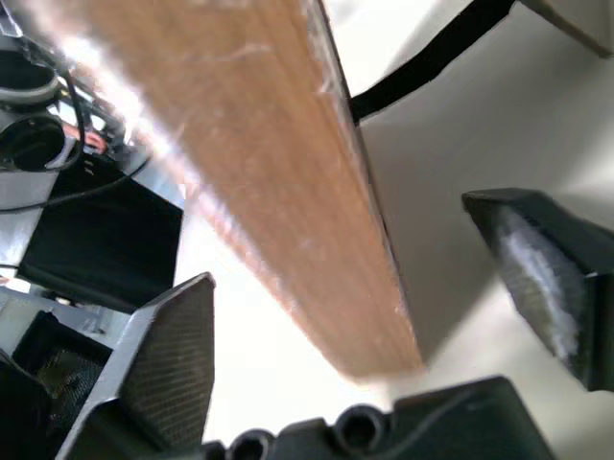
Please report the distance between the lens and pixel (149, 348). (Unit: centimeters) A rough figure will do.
It's 7 cm away.
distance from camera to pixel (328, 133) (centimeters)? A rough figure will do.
6 cm.
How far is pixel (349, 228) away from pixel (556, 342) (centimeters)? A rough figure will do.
I get 4 cm.
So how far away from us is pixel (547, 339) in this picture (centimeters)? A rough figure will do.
Looks like 7 cm.
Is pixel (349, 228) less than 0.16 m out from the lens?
Yes
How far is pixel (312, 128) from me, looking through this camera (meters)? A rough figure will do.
Depth: 0.06 m.
